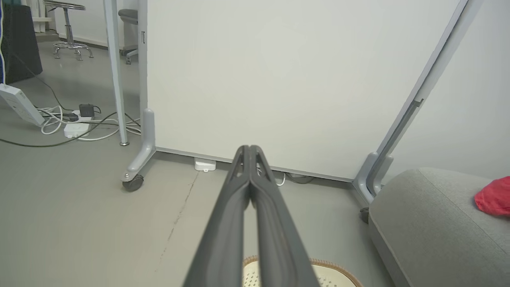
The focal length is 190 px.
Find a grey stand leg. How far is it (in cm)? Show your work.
Pixel: (132, 179)
Edges: (129, 191), (154, 117)
Span in pixels = sqrt((154 - 129)^2 + (191 - 117)^2) = 78 px
Real span: about 29.0 cm
Distance = focal length * real span / span in pixels = 190 * 29.0 / 78 = 70.6 cm
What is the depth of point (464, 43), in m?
0.640
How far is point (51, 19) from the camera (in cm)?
230.1
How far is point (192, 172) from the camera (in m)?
0.855
